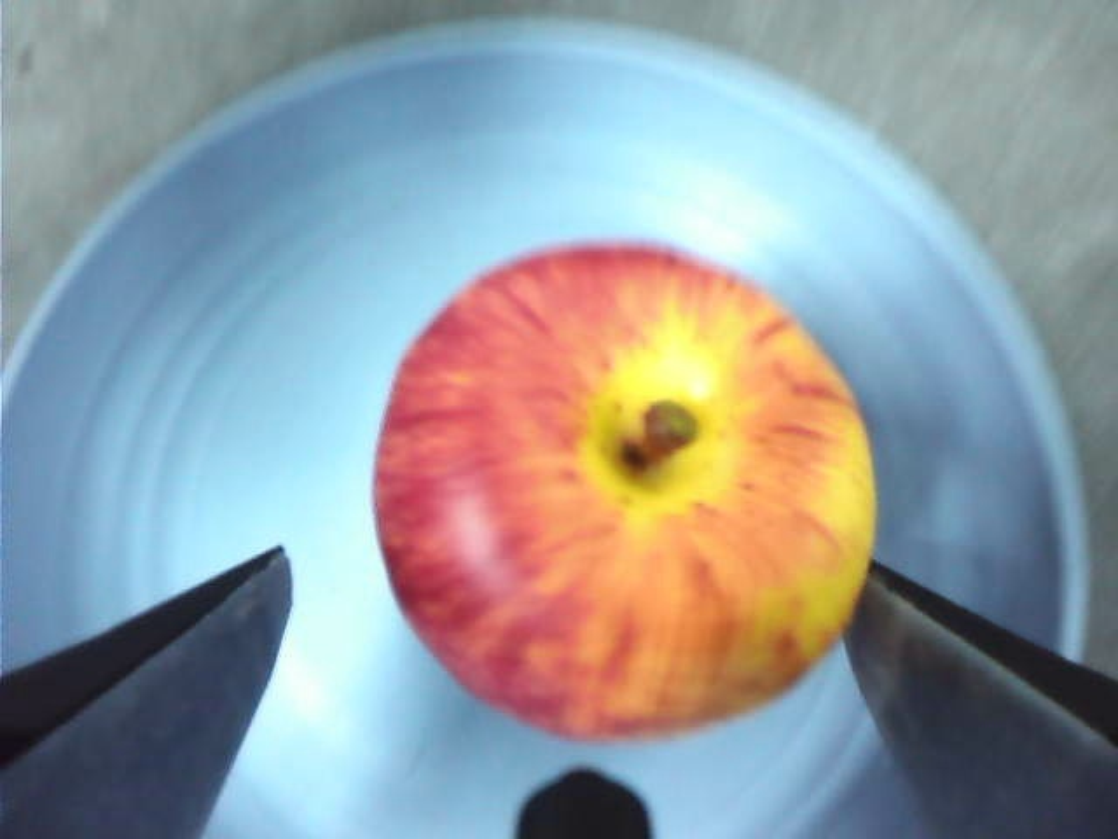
Which object, the apple or the plate, has more distance to the camera? The plate.
Ignore everything else; how wide is the apple? 2.5 inches.
How much is the distance from the plate near column 262, row 263 to the apple near column 612, row 492? 4.9 inches.
